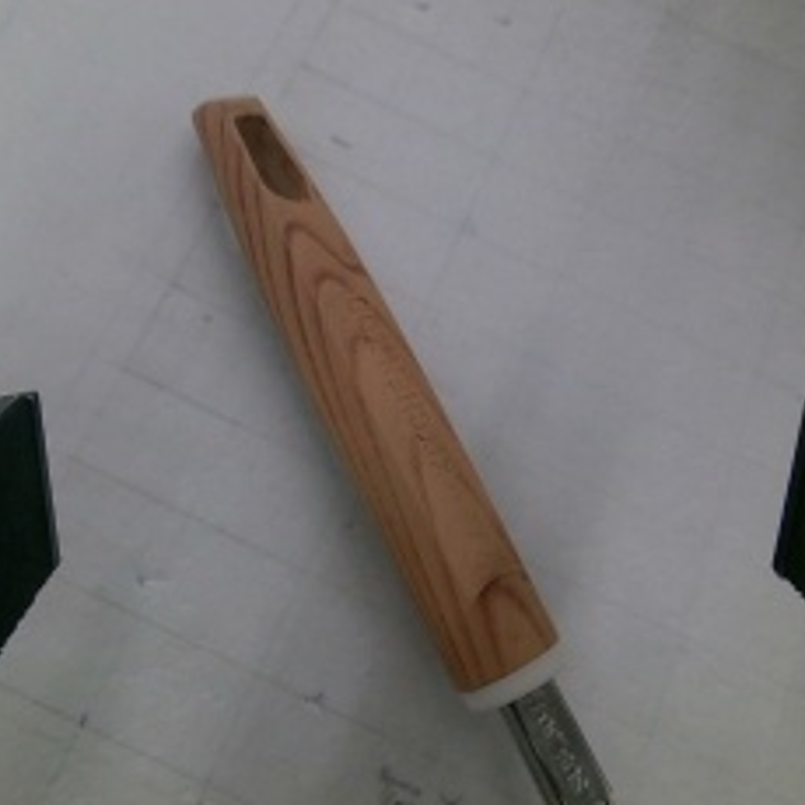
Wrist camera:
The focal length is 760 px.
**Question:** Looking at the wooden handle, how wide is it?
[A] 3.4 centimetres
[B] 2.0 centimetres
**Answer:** B

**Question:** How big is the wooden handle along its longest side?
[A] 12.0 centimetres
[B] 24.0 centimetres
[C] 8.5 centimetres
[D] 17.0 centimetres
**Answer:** A

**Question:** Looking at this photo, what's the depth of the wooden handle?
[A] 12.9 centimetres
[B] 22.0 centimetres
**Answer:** A

